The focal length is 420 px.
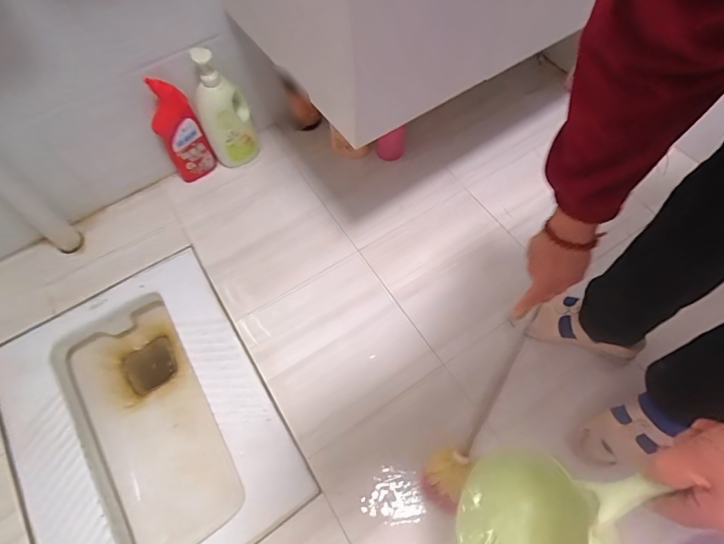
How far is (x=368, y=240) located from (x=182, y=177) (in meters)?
0.48

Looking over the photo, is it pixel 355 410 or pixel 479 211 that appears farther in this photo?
pixel 479 211

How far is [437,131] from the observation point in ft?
3.40

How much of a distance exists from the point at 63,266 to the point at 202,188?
0.35m

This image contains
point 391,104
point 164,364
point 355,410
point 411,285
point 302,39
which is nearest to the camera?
point 391,104

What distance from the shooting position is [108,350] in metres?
0.95

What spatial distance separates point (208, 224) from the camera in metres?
0.97

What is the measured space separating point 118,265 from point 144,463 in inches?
16.85

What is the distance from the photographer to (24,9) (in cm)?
76.3

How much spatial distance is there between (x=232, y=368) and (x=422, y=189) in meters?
0.58

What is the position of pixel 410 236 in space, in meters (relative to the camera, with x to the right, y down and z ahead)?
(0.109, -0.080, 0.930)

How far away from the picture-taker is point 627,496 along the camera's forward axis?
339 mm

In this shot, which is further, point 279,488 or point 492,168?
point 492,168

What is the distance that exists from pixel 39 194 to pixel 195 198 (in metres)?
0.30

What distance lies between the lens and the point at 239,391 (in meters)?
0.79

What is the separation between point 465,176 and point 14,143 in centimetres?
91.3

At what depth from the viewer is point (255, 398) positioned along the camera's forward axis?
2.556ft

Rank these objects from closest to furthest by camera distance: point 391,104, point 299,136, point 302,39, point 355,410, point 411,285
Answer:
point 391,104 < point 302,39 < point 355,410 < point 411,285 < point 299,136

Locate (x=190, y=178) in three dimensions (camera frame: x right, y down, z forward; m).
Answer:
(-0.418, -0.227, 1.012)

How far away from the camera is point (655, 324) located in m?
0.66

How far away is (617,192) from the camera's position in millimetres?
437

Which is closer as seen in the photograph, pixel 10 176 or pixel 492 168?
pixel 10 176

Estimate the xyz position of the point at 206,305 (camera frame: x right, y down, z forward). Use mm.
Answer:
(-329, 70, 880)
